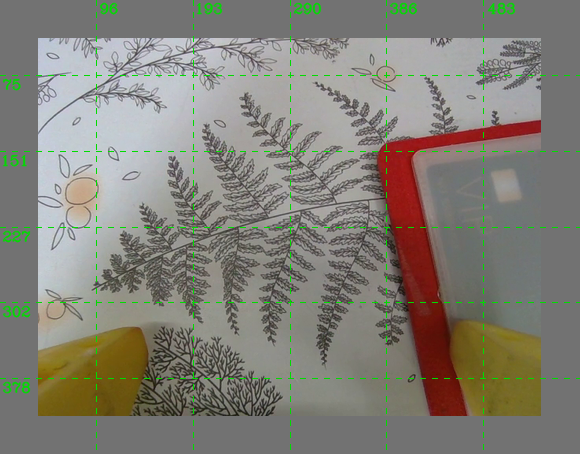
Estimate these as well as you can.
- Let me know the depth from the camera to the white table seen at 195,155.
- About 11.6 centimeters
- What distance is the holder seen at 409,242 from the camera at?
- About 10.3 centimeters
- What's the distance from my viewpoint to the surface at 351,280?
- About 10.4 centimeters
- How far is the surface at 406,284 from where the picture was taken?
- About 10.1 centimeters
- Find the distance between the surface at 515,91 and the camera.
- About 11.7 centimeters
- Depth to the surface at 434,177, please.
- About 10.5 centimeters
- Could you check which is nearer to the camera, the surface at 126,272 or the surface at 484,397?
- The surface at 484,397
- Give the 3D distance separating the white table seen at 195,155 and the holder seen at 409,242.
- About 8.4 centimeters
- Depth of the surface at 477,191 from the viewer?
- About 10.2 centimeters
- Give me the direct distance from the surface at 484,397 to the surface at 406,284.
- About 3.6 centimeters
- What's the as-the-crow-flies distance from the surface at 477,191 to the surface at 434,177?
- About 1.5 centimeters
